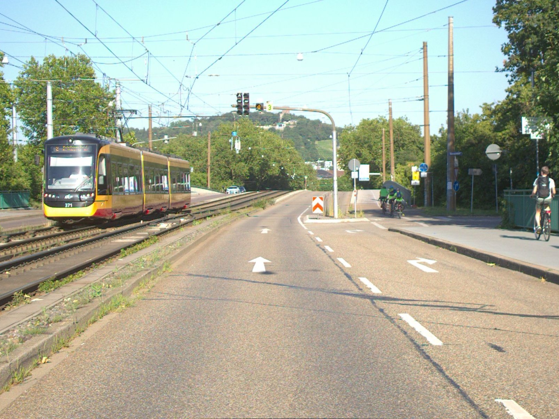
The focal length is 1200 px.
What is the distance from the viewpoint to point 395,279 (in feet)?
66.0

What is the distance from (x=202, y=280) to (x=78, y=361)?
30.3ft

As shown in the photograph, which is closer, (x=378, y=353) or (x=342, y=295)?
(x=378, y=353)

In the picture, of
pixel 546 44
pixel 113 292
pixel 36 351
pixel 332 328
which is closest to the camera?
pixel 36 351

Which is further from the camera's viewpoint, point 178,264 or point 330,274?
point 178,264

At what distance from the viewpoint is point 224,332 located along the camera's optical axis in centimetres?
1270

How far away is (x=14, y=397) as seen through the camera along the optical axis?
8752 millimetres

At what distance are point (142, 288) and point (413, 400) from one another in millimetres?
9402

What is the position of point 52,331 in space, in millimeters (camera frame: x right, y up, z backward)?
(-2146, -1147, -11353)

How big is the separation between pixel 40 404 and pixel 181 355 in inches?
102

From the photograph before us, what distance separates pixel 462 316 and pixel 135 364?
5265 mm

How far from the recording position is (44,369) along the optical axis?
10.1m

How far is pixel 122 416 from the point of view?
8070mm

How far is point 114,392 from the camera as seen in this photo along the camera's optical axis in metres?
8.92

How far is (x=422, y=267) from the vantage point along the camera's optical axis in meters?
23.2

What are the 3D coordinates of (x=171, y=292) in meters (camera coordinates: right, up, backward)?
(-1.60, -1.21, -17.72)

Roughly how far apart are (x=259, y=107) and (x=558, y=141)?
22743 mm

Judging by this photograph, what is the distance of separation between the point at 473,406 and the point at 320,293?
29.9 feet

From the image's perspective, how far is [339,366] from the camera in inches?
404

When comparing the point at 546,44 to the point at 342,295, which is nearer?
the point at 342,295

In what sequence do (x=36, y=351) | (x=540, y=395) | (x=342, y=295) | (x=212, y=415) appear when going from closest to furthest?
(x=212, y=415) < (x=540, y=395) < (x=36, y=351) < (x=342, y=295)

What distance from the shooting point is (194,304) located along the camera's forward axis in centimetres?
1572

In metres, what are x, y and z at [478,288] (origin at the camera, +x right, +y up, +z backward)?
(3.07, -1.21, -18.44)
